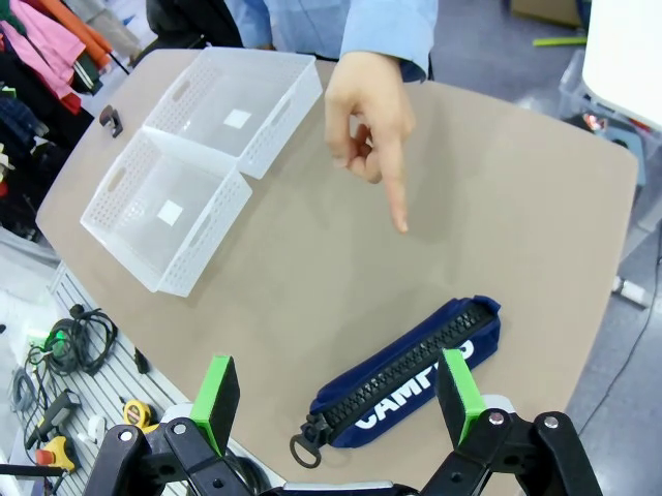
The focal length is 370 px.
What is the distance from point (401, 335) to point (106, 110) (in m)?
0.868

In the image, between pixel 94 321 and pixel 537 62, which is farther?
pixel 537 62

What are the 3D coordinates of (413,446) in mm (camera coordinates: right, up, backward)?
(91, -213, -374)

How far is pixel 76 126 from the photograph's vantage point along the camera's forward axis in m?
1.536

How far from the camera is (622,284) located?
3.599 ft

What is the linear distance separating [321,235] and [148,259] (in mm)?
313

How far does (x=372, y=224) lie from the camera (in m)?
0.485

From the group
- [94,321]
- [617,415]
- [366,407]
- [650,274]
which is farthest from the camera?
[650,274]

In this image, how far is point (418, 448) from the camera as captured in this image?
371 mm

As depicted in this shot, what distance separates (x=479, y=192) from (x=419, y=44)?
0.213 m

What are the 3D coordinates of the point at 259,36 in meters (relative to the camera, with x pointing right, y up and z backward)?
(-0.162, 0.493, -0.741)

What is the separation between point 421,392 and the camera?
0.377m

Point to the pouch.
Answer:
(403, 383)

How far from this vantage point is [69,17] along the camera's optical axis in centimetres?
122.5

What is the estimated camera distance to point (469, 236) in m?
0.439

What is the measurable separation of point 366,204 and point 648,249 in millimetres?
1354

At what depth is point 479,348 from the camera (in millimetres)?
371

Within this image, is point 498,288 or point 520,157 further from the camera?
point 520,157
